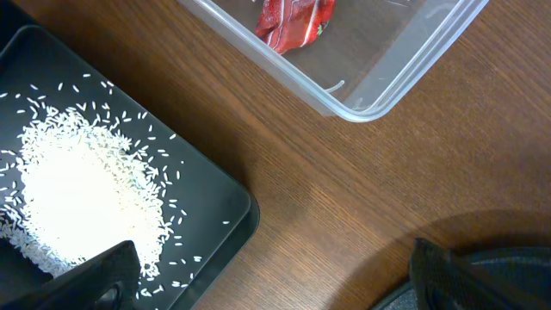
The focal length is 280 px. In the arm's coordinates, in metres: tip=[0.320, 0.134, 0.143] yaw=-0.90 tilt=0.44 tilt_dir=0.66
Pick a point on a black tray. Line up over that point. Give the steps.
Black tray: at (39, 63)
Going straight down, the gripper lands at: (274, 190)
Offset right in the picture ≈ -0.202 m
Offset up in the picture ≈ 0.108 m
Picture right, in the arm's axes = (cos(yaw), sin(yaw)) = (cos(-0.90), sin(-0.90)) = (0.622, -0.783)
Picture up, in the arm's axes = (-sin(yaw), cos(yaw)) = (0.783, 0.622)
Move = offset right × picture right + offset up × picture up = -0.202 × (0.622, -0.783) + 0.108 × (0.783, 0.622) = (-0.041, 0.225) m
Target = tip + move = (0.320, 0.134) + (-0.041, 0.225) = (0.279, 0.359) m
Length of the move = √((-0.041)² + 0.225²) = 0.229 m
Lined up before the move (within 0.02 m)? 0.229 ≥ 0.02, so no
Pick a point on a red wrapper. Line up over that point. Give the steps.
Red wrapper: at (294, 21)
Going straight down, the gripper lands at: (274, 190)
Offset right in the picture ≈ 0.014 m
Offset up in the picture ≈ 0.136 m
Picture right, in the arm's axes = (cos(yaw), sin(yaw)) = (cos(-0.90), sin(-0.90)) = (0.622, -0.783)
Picture up, in the arm's axes = (-sin(yaw), cos(yaw)) = (0.783, 0.622)
Move = offset right × picture right + offset up × picture up = 0.014 × (0.622, -0.783) + 0.136 × (0.783, 0.622) = (0.115, 0.074) m
Target = tip + move = (0.320, 0.134) + (0.115, 0.074) = (0.435, 0.208) m
Length of the move = √(0.115² + 0.074²) = 0.137 m
Lined up before the move (within 0.02 m)? 0.137 ≥ 0.02, so no
